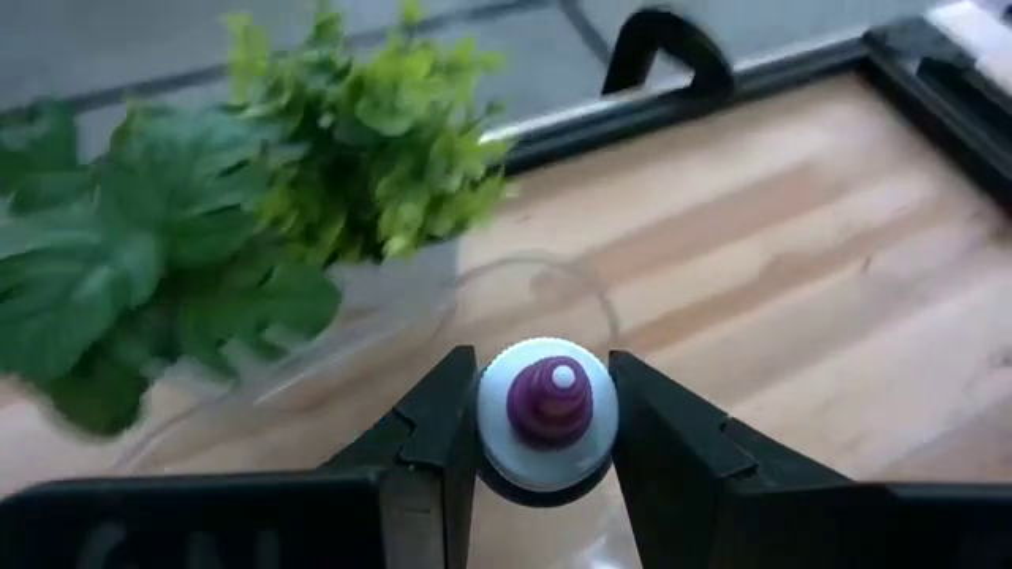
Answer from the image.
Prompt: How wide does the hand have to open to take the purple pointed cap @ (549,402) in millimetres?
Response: approximately 14 mm

